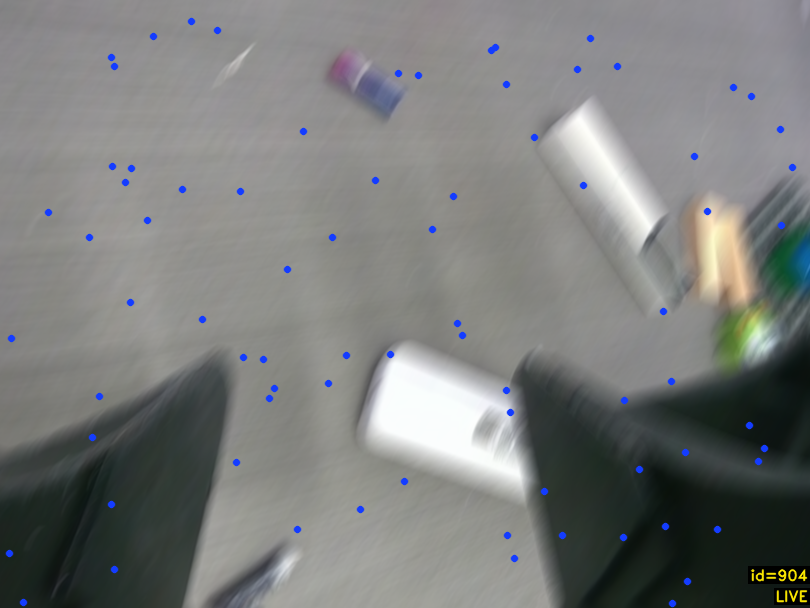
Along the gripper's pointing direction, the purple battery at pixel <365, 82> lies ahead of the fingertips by 0.22 metres.
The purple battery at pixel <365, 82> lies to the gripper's left.
